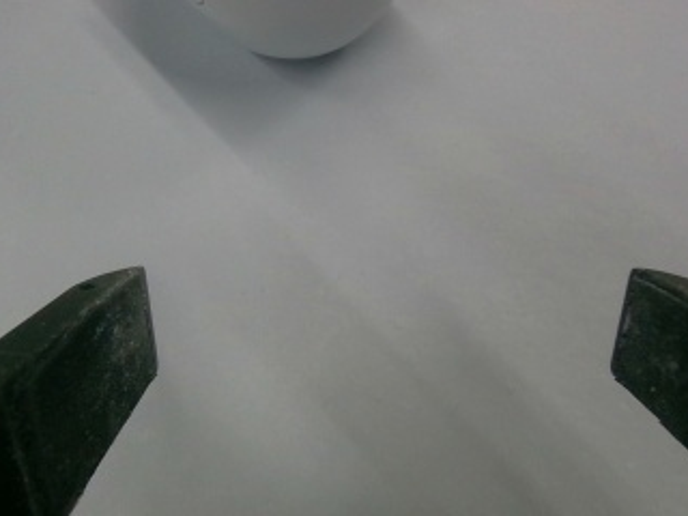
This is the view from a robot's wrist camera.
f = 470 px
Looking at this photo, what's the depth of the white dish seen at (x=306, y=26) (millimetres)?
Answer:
The camera is 140 millimetres from the white dish seen at (x=306, y=26).
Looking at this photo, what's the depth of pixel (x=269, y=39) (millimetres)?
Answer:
The camera is 142 millimetres from pixel (x=269, y=39).
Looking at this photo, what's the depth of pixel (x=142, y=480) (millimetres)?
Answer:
The camera is 123 millimetres from pixel (x=142, y=480).
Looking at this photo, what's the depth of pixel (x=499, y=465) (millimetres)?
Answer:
The camera is 121 millimetres from pixel (x=499, y=465).
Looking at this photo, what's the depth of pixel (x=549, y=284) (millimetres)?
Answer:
The camera is 139 millimetres from pixel (x=549, y=284).
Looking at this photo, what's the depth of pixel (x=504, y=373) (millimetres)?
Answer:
The camera is 130 millimetres from pixel (x=504, y=373).
